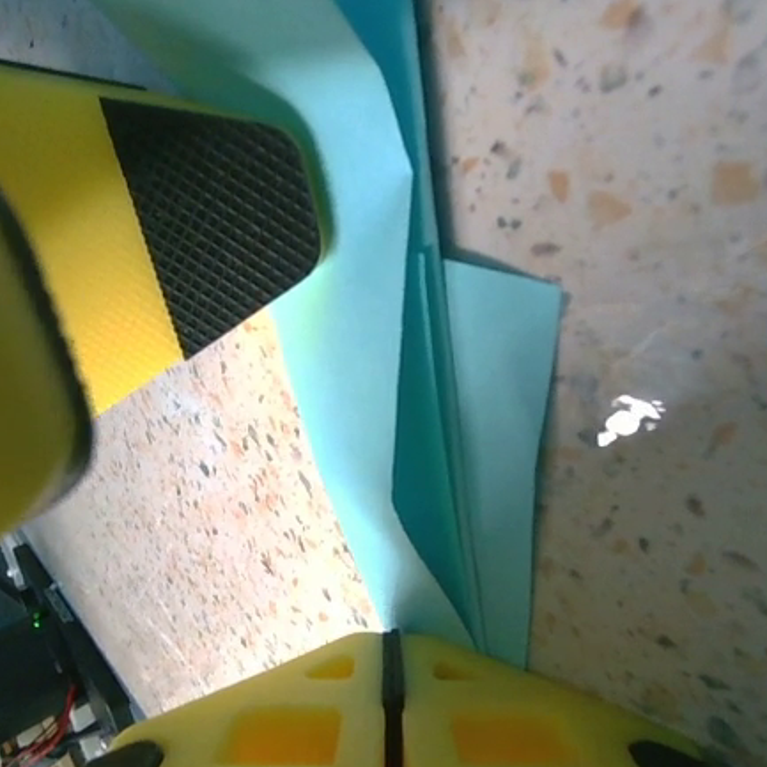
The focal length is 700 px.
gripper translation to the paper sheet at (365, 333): 0.1 inches left / 1.8 inches up / 0.2 inches forward.
